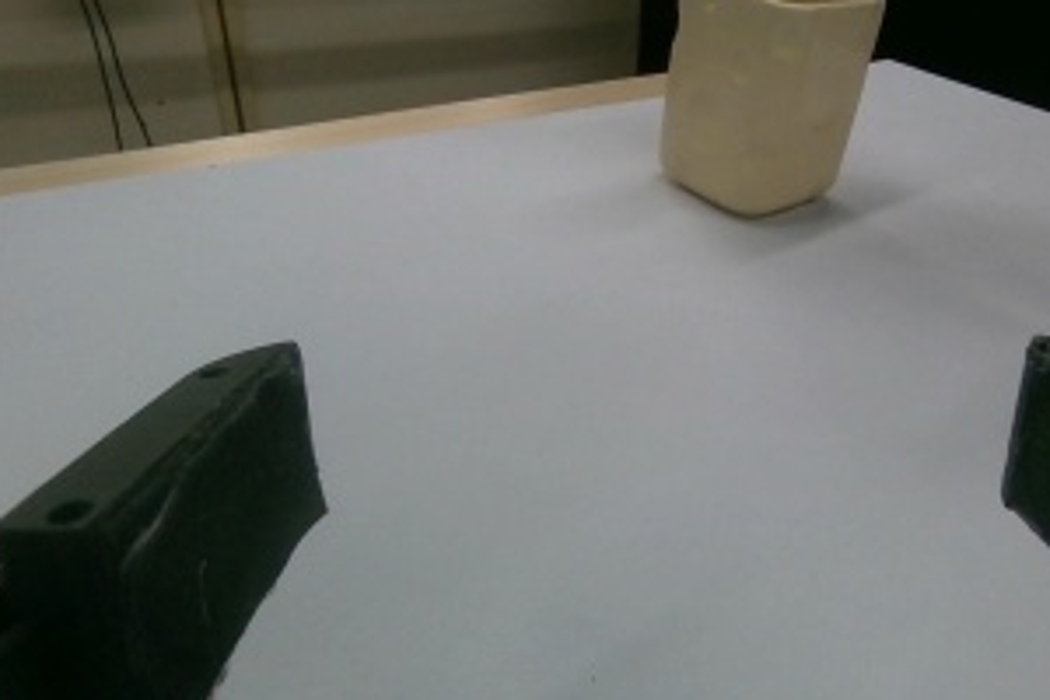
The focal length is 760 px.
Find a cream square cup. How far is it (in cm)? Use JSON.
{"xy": [771, 47], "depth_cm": 34.8}
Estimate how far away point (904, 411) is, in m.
0.279
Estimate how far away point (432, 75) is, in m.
1.638
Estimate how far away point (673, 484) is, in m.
0.240
